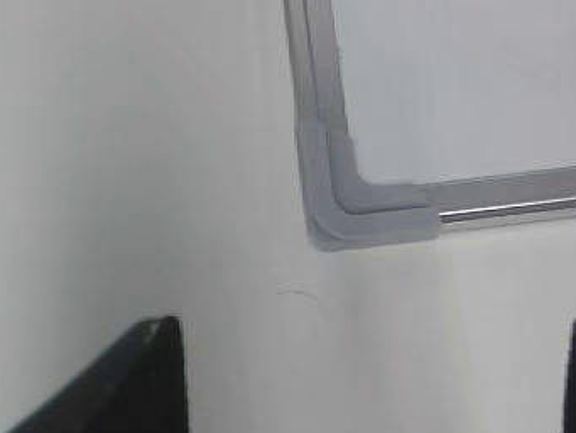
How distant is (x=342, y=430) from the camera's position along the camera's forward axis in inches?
11.76

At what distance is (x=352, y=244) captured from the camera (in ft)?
1.025

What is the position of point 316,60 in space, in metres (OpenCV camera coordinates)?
(0.011, -0.062, 0.326)

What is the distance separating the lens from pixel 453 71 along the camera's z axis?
322 millimetres

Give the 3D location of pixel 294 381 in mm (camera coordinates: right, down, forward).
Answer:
(3, 59, 303)

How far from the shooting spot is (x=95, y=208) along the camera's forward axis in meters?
0.322

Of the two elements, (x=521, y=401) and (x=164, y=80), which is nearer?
(x=521, y=401)

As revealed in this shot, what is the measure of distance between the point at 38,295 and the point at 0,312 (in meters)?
0.014

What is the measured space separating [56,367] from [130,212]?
61 millimetres

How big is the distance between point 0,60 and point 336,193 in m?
0.145

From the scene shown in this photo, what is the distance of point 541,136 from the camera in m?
0.314

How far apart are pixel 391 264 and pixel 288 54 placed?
0.308ft

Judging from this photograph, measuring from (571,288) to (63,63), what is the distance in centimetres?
21.6

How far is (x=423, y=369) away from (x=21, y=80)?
7.55 inches

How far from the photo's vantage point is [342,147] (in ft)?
1.039

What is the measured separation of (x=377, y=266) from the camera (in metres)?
0.310

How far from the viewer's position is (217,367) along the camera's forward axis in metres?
0.306

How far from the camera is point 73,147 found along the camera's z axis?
0.328 metres

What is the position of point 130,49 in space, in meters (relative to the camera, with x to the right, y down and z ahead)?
(-0.063, -0.067, 0.336)

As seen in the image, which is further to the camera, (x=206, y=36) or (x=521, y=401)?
(x=206, y=36)
